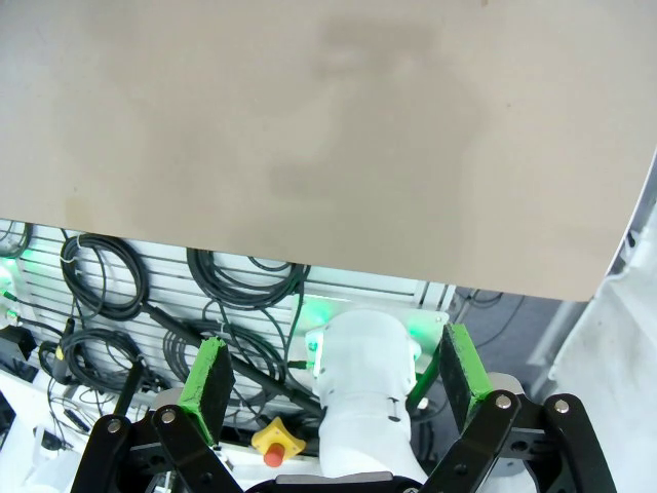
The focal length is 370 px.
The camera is 11.8in above the work surface.
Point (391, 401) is 0.8in above the work surface.
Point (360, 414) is 1.7in above the work surface.
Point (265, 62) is 0.0in above the work surface.
